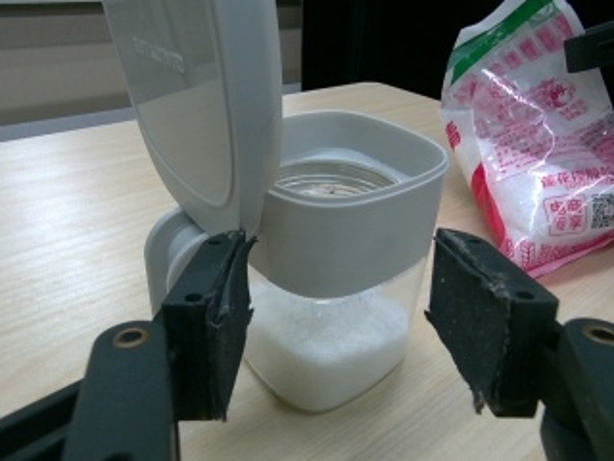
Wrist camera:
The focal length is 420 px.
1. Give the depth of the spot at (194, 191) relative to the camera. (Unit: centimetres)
Roughly 9.8 cm
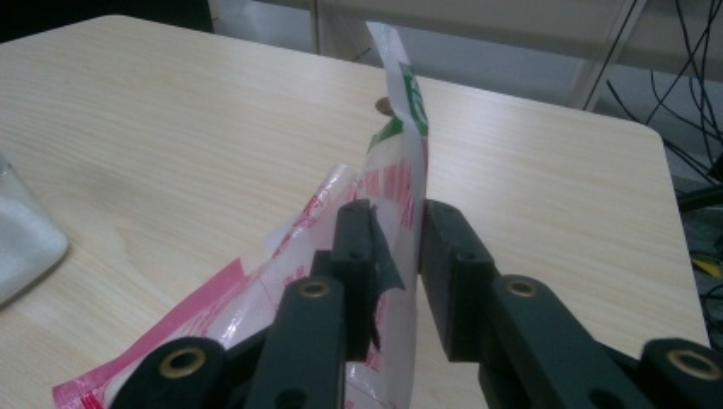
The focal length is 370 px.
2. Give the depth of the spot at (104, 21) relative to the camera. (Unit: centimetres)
Roughly 58.6 cm
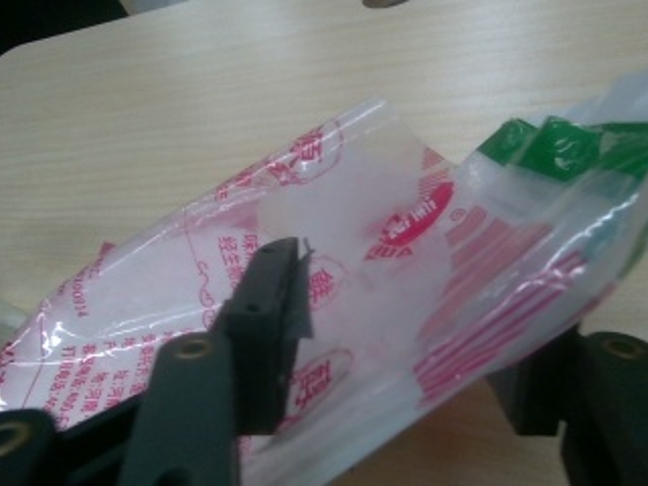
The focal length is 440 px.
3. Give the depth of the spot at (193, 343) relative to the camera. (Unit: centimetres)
Roughly 7.1 cm
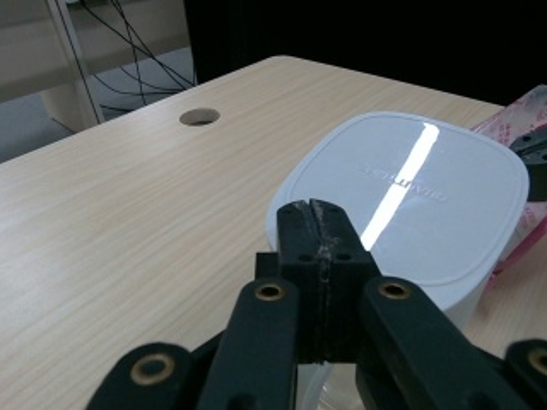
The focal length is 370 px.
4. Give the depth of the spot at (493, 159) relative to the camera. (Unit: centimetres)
Roughly 13.1 cm
